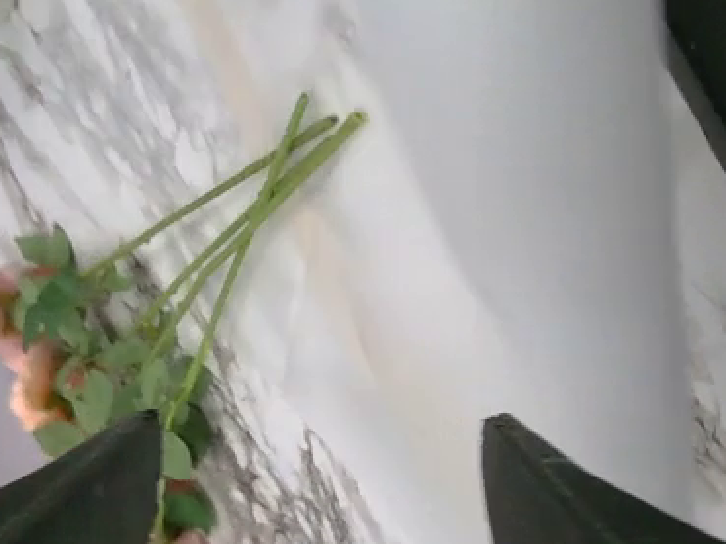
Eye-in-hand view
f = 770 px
Counting everything to the gripper's right as seen by the camera, is the leaf at <179, 468> one of the things counted?
No

Approaching the green stem at <321, 126> to sweep it apart from the leaf at <179, 468>: come at it from the left or right, in camera terms?
Left

